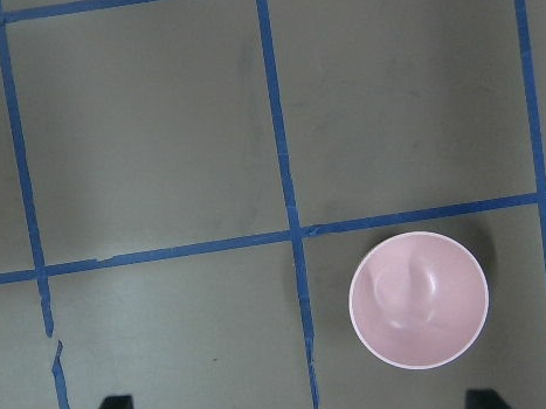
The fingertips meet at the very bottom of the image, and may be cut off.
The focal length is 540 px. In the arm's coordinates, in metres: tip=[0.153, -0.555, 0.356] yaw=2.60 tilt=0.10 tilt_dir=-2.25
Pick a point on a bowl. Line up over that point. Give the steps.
Bowl: at (419, 289)
Spot straight below the gripper: (268, 268)
Gap right in the image ≈ 0.143 m
Gap up in the image ≈ -0.024 m
Image right, in the arm's axes = (cos(yaw), sin(yaw)) = (cos(2.60), sin(2.60)) = (-0.857, 0.516)
Image up, in the arm's axes = (-sin(yaw), cos(yaw)) = (-0.516, -0.857)
Move = gap right × image right + gap up × image up = 0.143 × (-0.857, 0.516) + (-0.024) × (-0.516, -0.857) = (-0.110, 0.094) m
New position = tip + move = (0.153, -0.555) + (-0.110, 0.094) = (0.043, -0.461) m
Length of the move = √((-0.110)² + 0.094²) = 0.145 m
Lined up before the move (within 0.02 m)? 0.145 ≥ 0.02, so no
